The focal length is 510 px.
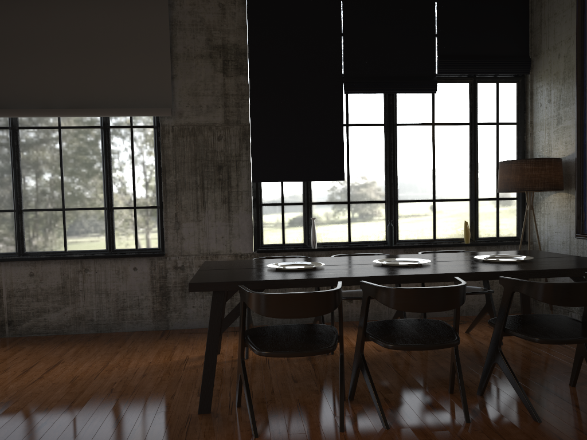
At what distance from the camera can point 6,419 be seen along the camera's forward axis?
151 inches

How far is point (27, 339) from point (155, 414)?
3302mm

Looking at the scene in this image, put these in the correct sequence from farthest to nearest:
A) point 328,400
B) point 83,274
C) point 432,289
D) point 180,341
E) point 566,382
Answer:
point 83,274 > point 180,341 > point 566,382 > point 328,400 > point 432,289

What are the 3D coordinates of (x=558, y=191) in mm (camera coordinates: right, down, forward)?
(3316, -568, 6369)

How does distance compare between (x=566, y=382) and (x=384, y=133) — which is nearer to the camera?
(x=566, y=382)

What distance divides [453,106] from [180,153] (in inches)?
146

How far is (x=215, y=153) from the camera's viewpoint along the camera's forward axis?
6545 millimetres

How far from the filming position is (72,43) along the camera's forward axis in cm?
627

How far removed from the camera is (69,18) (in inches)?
245

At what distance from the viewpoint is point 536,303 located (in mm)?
6972

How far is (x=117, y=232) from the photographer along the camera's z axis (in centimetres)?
657

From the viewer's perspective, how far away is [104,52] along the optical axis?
6310mm

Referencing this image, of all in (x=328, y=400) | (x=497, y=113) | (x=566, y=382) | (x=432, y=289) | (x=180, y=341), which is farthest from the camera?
(x=497, y=113)

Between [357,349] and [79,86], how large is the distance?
4816mm

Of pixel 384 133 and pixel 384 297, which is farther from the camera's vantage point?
pixel 384 133

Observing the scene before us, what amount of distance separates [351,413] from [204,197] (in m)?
3.68

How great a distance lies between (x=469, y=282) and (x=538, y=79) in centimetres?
287

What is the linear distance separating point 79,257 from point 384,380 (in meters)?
4.11

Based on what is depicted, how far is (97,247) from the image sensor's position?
6563 millimetres

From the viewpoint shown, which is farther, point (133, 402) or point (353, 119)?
point (353, 119)

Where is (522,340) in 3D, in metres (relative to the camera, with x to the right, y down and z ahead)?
(2.57, 1.16, 5.70)

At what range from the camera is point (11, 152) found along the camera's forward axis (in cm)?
638

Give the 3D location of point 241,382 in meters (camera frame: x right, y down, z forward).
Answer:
(-0.39, 1.11, 3.85)
